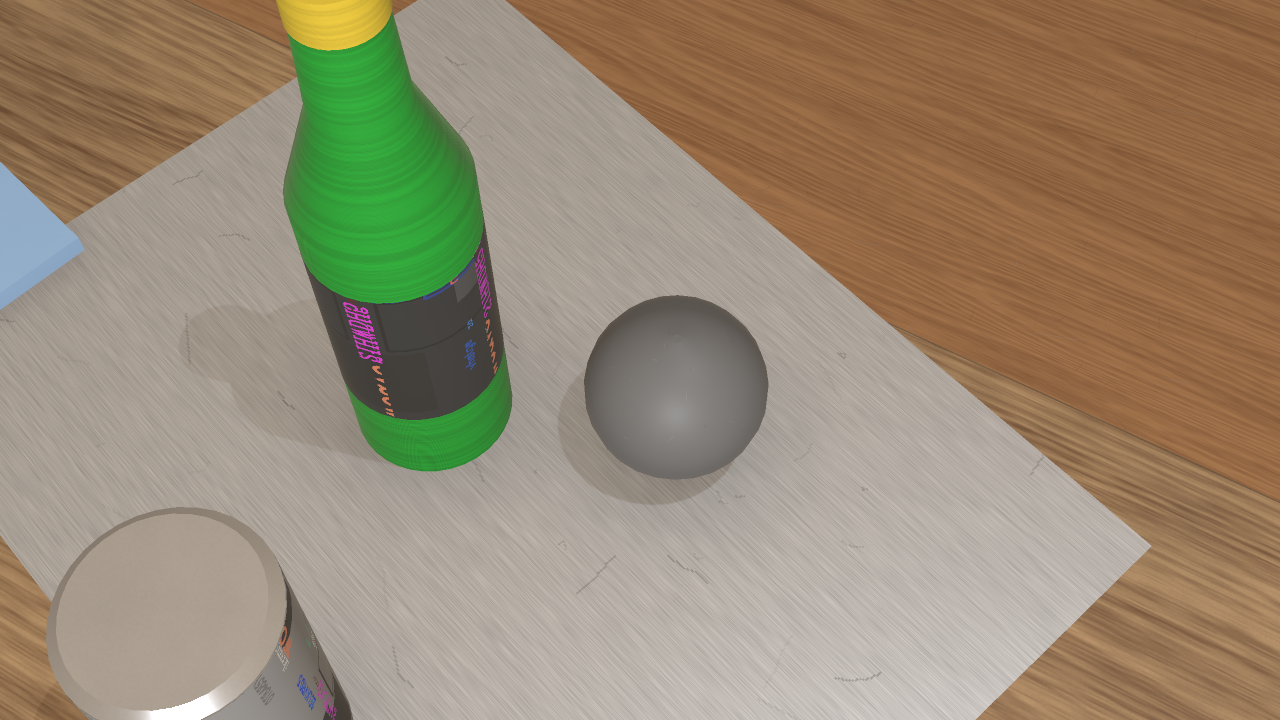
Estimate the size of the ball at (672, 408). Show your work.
Real span: about 6.4 cm
Endpoints: (665, 478), (686, 296)
Span in pixels = sqrt((686 - 665)^2 + (478 - 296)^2) = 183 px
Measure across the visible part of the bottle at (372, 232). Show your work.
Real span: about 5.7 cm
Endpoints: (298, 245), (482, 214)
Span in pixels = sqrt((482 - 298)^2 + (245 - 214)^2) = 187 px
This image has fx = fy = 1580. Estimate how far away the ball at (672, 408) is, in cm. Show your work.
Distance = focal length * real span / span in pixels = 1580 * 6.4 / 183 = 55.3 cm
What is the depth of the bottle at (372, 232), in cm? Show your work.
Distance = focal length * real span / span in pixels = 1580 * 5.7 / 187 = 48.2 cm
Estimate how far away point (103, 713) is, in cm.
42.1
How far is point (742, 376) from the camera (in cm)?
54.7
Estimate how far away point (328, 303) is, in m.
0.507
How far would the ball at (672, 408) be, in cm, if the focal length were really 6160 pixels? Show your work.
Distance = focal length * real span / span in pixels = 6160 * 6.4 / 183 = 215.4 cm
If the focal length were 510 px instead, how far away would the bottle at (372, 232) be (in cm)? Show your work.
Distance = focal length * real span / span in pixels = 510 * 5.7 / 187 = 15.5 cm
